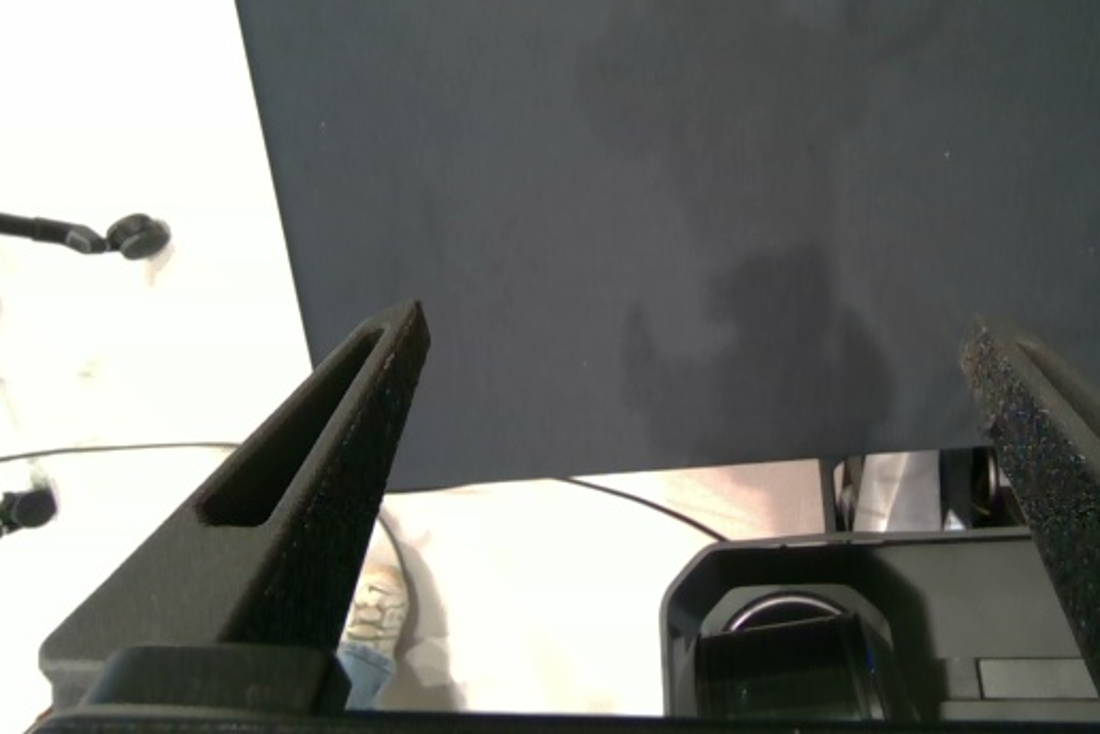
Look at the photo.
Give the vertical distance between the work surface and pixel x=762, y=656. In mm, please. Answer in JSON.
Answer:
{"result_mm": 122}
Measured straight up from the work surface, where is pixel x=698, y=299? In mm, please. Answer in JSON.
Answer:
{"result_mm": 0}
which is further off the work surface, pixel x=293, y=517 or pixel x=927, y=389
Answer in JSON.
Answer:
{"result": "pixel x=293, y=517"}
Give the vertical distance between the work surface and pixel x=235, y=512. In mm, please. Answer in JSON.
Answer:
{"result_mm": 286}
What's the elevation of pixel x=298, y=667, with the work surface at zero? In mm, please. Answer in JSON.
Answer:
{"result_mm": 302}
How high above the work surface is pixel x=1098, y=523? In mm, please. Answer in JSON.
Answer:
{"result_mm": 261}
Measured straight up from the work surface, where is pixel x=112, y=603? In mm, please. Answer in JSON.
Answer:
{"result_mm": 300}
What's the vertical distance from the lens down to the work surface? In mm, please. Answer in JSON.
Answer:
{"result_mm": 352}
